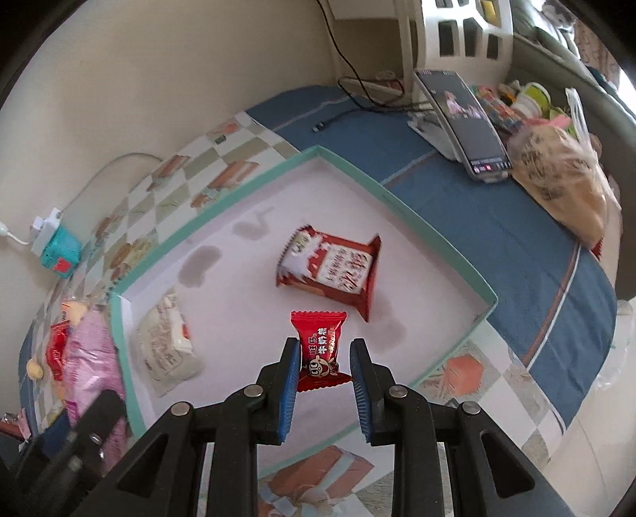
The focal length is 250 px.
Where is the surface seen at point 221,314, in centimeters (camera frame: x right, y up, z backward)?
(-8.8, -3.0, -19.8)

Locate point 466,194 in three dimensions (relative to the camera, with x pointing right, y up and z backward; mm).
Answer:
(152, 91, -214)

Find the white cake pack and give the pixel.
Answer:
[169,342]

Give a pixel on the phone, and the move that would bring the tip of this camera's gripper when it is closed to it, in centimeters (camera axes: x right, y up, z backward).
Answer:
(465, 119), offset (16.6, 22.4, -7.4)

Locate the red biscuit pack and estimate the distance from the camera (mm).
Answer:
(330, 271), 168 mm

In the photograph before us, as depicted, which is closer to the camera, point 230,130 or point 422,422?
point 422,422

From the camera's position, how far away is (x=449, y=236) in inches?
7.75

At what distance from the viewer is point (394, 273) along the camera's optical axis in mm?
187

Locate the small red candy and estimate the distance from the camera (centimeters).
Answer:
(320,346), 11.9 centimeters

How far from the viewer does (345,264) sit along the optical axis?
0.168m

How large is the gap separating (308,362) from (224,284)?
131 mm

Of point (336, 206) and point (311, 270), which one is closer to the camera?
point (311, 270)

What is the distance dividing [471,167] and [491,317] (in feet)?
0.527

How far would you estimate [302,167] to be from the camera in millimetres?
246

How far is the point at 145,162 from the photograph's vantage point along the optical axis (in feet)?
1.191

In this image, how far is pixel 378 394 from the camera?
0.077m

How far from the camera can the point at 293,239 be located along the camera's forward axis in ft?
0.607

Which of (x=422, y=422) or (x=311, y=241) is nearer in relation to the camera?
(x=422, y=422)

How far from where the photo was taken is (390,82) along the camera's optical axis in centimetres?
37.8

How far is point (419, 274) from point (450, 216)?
0.077 m

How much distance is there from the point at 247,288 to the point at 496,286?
0.702ft
